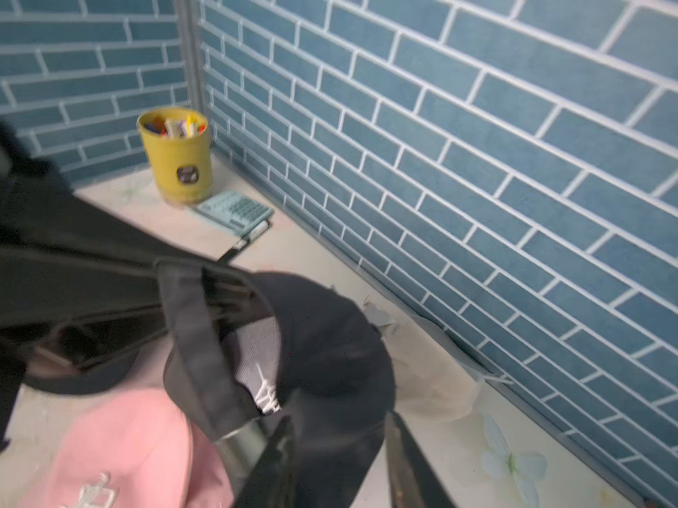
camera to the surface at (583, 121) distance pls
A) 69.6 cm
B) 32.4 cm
B

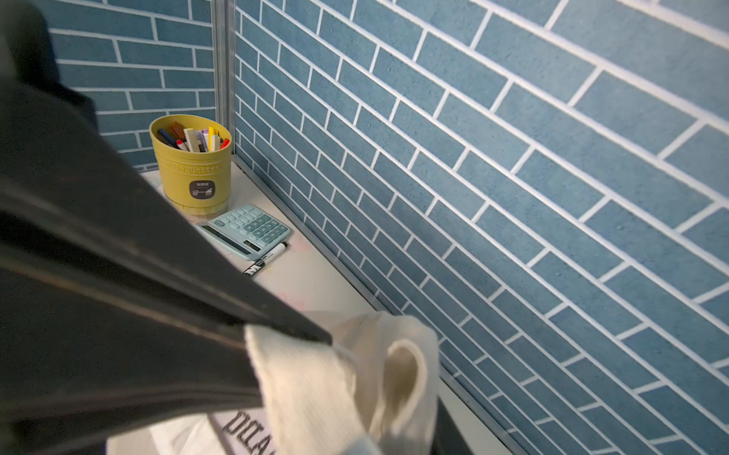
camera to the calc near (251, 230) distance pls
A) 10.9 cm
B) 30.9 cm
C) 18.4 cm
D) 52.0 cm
D

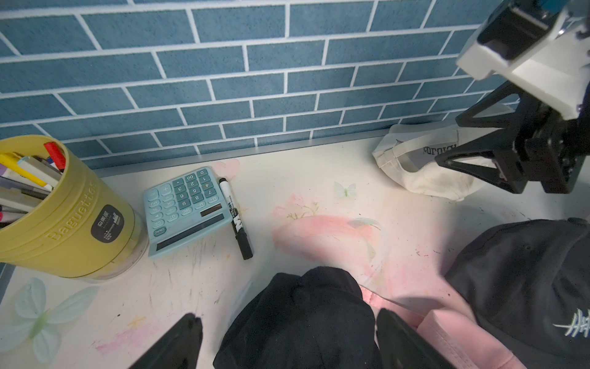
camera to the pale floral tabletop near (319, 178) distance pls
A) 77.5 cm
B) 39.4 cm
B

